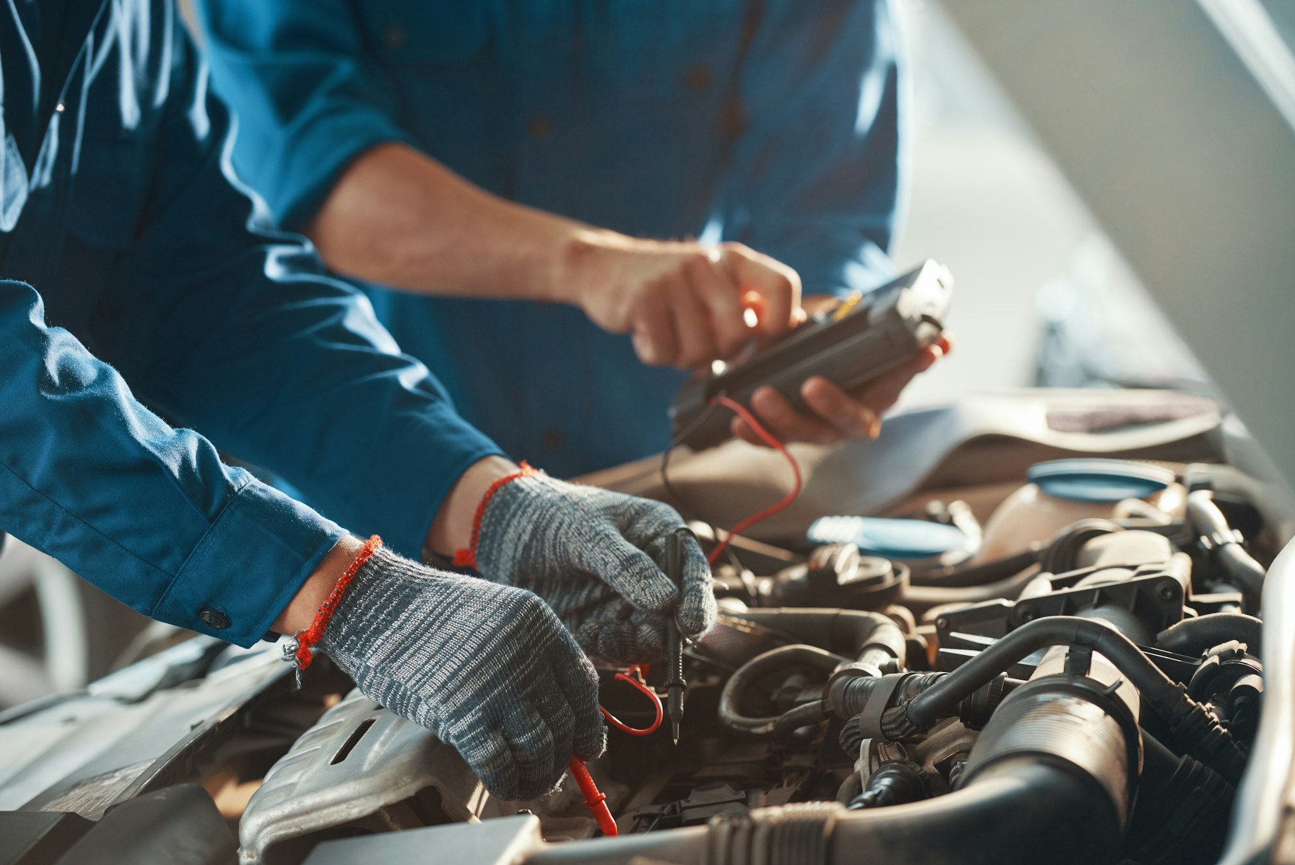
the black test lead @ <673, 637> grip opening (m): 0.009
